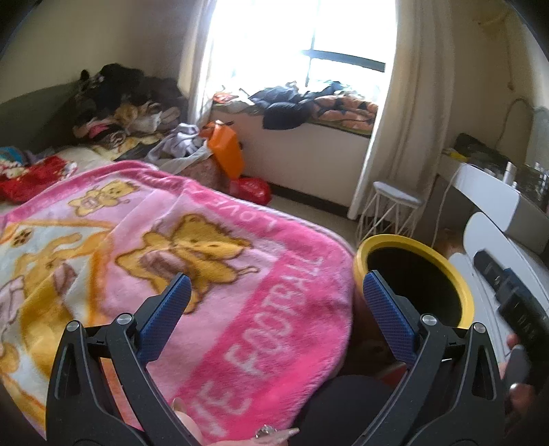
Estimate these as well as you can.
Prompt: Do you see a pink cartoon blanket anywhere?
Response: Yes

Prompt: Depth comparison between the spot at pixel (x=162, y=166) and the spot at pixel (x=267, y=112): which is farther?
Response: The spot at pixel (x=267, y=112) is the more distant one.

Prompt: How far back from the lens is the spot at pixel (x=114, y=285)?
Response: Close to 8.3 inches.

